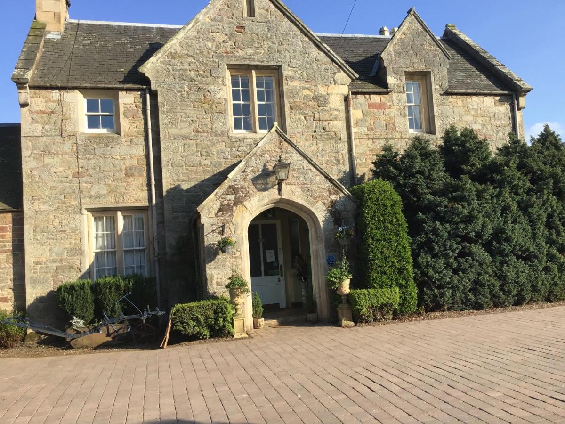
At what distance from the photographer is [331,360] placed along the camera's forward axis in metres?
7.41

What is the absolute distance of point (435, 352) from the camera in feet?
24.7

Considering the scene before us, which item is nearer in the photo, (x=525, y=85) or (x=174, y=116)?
(x=174, y=116)

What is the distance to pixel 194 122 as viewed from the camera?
491 inches

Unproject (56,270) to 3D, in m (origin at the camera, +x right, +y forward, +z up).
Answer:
(-5.80, 11.50, -1.50)

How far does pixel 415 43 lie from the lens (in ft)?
47.4

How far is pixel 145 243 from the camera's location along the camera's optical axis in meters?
12.3

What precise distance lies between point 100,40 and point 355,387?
12584 mm

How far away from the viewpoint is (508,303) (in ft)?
38.6

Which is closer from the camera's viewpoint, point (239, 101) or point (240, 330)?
point (240, 330)

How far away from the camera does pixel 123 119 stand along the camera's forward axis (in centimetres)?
1229

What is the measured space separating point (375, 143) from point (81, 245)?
29.2 ft

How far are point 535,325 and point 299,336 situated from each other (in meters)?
4.91

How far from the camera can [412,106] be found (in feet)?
48.1

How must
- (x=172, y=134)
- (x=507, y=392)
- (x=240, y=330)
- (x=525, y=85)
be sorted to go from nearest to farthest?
(x=507, y=392), (x=240, y=330), (x=172, y=134), (x=525, y=85)

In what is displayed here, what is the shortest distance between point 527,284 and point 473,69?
801cm

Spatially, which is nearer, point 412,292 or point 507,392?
point 507,392

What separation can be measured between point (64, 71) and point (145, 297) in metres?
6.61

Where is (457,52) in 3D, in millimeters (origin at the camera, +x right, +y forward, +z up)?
(6536, 16703, 5957)

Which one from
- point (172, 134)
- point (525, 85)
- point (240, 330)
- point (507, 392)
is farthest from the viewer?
point (525, 85)

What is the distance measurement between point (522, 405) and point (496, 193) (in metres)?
8.46

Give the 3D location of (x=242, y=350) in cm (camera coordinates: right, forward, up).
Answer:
(-76, 859, -266)

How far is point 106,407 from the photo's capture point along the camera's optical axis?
571cm
